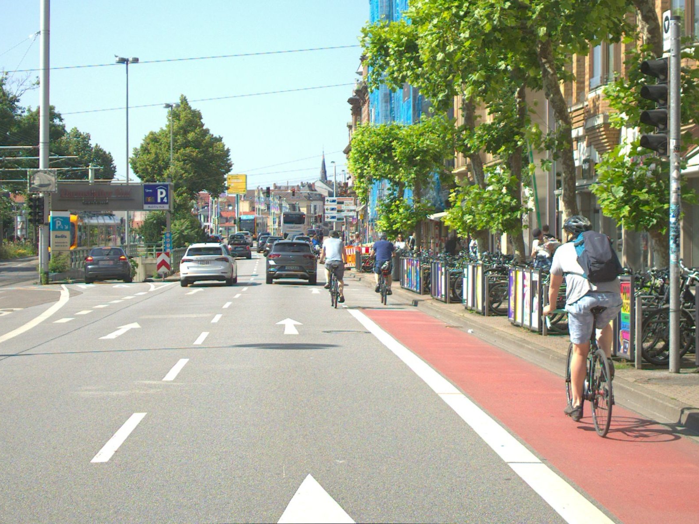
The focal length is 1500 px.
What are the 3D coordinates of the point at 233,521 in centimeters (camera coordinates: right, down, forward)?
(-63, 140, 813)

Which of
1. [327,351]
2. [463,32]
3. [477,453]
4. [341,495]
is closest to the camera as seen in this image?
[341,495]

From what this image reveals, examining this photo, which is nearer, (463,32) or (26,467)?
(26,467)

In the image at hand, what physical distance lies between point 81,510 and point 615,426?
552 centimetres

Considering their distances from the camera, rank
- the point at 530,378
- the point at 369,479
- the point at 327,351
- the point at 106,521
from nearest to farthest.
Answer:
1. the point at 106,521
2. the point at 369,479
3. the point at 530,378
4. the point at 327,351

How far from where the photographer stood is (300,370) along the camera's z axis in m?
17.6

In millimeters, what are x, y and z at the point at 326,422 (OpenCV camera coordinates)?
(-191, 1335, 12534)

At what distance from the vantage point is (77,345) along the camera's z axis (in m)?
22.6

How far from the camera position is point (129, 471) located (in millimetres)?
9981

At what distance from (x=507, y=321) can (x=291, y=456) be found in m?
16.8

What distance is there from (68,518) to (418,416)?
537 centimetres

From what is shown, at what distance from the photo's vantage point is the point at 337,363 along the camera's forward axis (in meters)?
18.7

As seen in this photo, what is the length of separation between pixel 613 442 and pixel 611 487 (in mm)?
2292

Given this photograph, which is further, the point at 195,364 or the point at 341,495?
the point at 195,364

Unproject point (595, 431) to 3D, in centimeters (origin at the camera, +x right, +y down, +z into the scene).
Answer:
(203, 139, 1239)

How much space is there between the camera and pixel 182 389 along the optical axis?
15373mm

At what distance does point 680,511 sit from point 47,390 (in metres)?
8.50

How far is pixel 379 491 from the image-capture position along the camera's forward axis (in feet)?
30.1

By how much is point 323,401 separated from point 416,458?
12.0ft

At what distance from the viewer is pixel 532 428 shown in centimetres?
1249

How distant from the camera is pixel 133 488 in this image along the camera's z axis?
918 cm

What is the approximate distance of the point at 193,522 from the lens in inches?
317

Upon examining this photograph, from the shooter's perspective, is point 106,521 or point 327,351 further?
point 327,351
